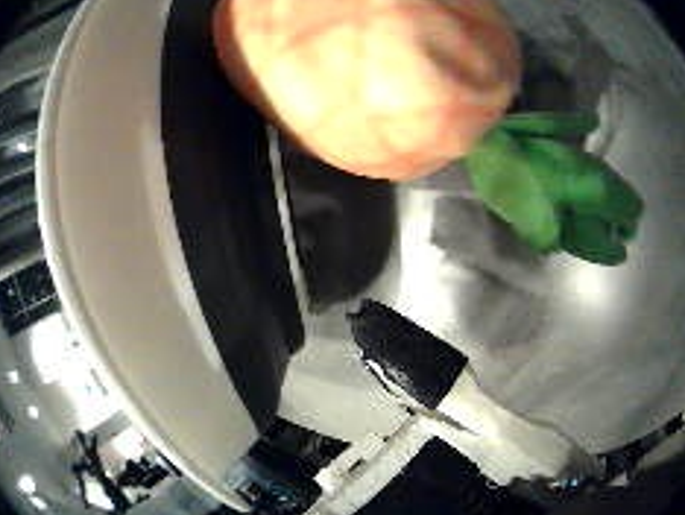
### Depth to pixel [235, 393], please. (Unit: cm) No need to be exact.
6 centimeters.

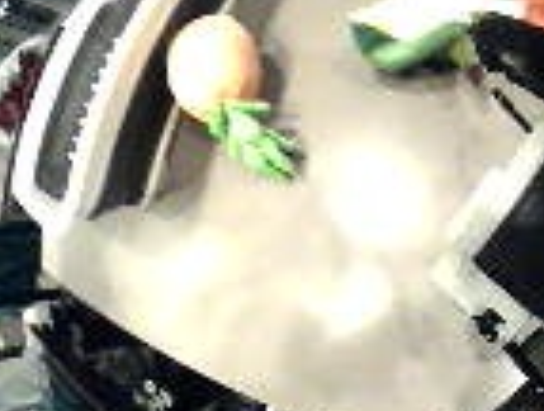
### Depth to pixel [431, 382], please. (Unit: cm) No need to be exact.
16 centimeters.

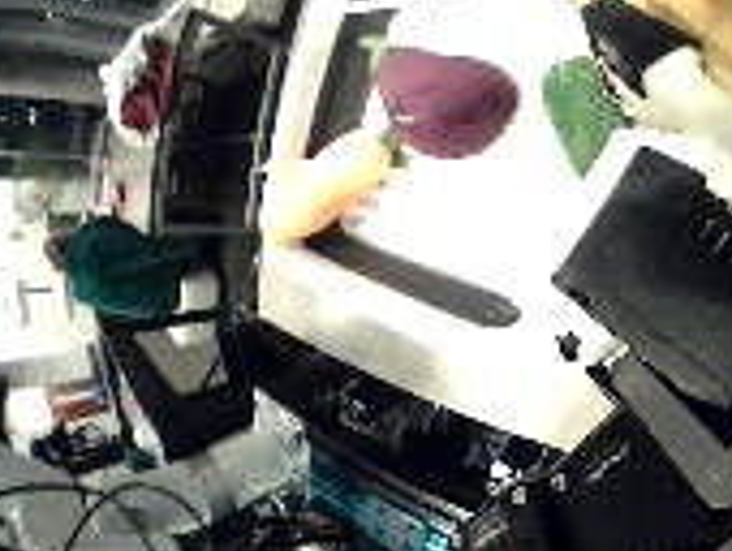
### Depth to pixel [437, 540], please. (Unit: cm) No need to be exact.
35 centimeters.

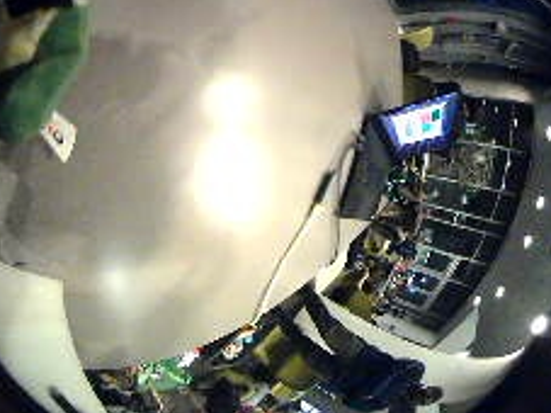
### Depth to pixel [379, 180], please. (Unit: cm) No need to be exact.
58 centimeters.

